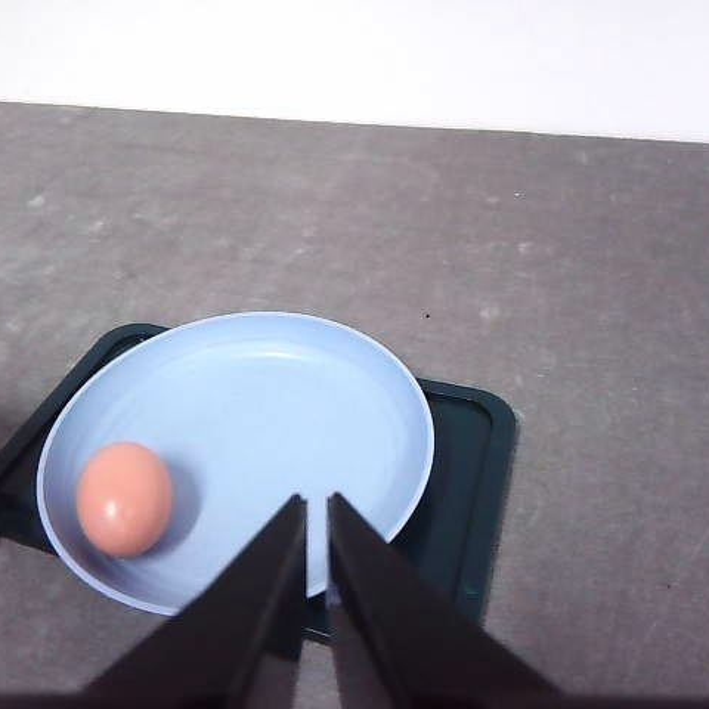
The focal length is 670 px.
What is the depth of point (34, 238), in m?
0.55
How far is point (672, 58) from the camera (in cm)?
56.7
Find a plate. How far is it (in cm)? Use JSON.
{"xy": [263, 406], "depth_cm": 38.4}
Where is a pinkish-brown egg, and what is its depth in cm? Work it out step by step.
Position in the image: (126, 491)
Endpoints: (124, 442), (124, 556)
Apparent span = 556 - 442 = 114 px
Actual span ≈ 5.3 cm
Depth = focal length · actual span / apparent span = 670 · 5.3 / 114 = 31.1 cm
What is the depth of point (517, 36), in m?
0.59
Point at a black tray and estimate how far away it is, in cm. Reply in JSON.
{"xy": [451, 535], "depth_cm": 32.1}
